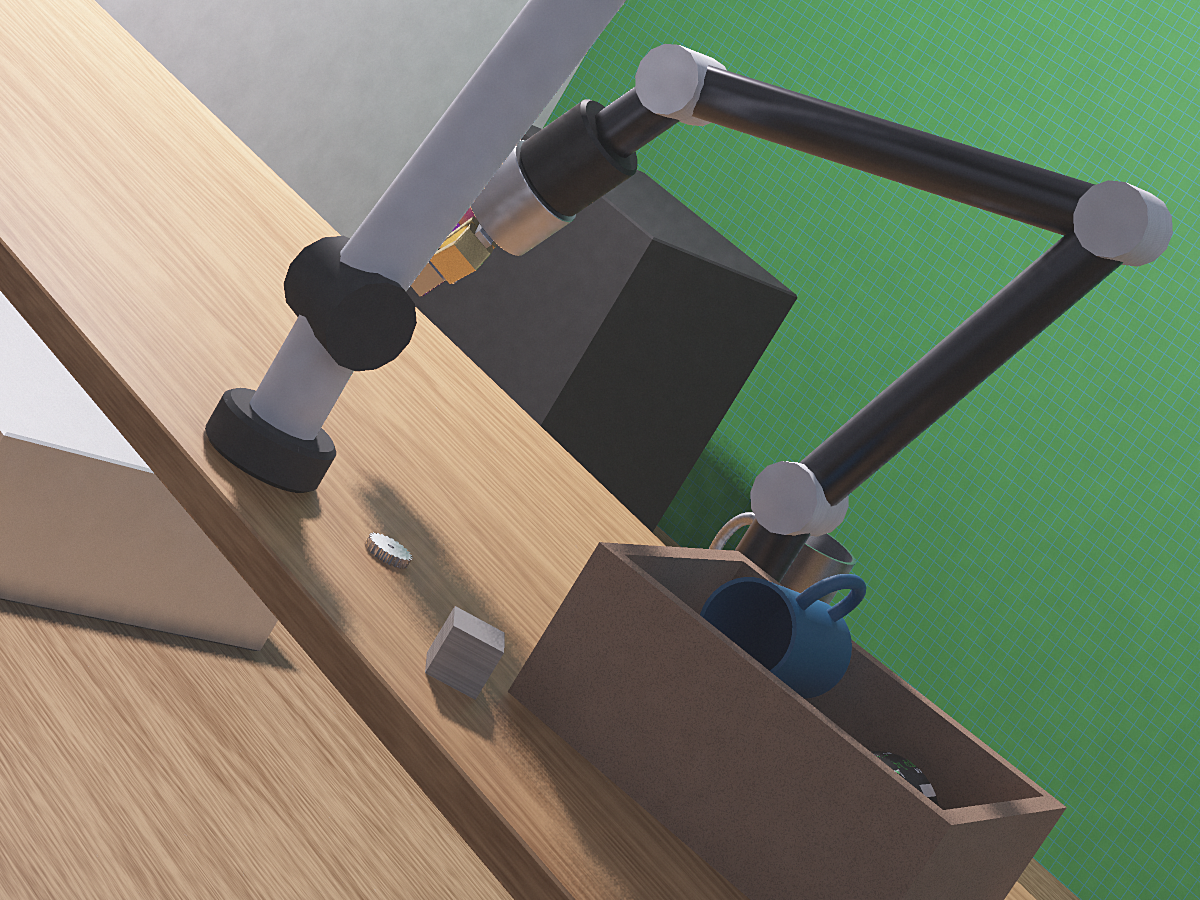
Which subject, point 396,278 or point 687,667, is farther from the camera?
point 396,278

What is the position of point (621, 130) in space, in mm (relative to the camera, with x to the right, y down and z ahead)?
(16, -241, 2042)

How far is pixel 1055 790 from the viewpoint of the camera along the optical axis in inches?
201.47

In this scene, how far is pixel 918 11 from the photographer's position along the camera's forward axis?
18.340 feet

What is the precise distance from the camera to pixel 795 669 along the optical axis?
5.757ft

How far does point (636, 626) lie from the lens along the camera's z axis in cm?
174.1

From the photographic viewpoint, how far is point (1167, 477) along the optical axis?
5.077 meters

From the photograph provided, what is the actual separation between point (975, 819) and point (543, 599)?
45.3cm

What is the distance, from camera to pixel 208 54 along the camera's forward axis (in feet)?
17.849

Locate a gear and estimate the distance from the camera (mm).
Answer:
[388, 550], 1887 mm

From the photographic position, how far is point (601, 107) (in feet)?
6.822

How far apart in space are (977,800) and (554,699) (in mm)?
296

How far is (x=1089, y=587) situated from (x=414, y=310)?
344.0 centimetres

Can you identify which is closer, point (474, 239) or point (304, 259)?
point (304, 259)

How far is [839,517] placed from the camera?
6.514ft

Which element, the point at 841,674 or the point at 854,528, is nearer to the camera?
the point at 841,674

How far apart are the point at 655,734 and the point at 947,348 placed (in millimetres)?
376

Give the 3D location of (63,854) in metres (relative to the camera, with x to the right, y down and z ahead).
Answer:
(-0.614, 0.463, 3.096)
